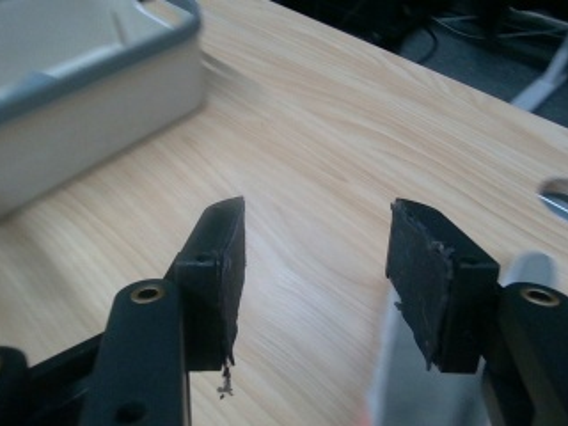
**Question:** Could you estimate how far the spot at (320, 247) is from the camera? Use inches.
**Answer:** Approximately 10.8 in.

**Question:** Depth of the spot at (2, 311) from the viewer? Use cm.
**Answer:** Approximately 24.4 cm.

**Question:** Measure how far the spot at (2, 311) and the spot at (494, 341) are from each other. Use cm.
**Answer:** Approximately 28.3 cm.

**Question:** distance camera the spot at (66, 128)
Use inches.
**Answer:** Approximately 11.0 in.

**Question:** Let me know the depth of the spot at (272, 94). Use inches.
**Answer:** Approximately 15.2 in.

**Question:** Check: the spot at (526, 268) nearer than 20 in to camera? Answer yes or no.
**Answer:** Yes.

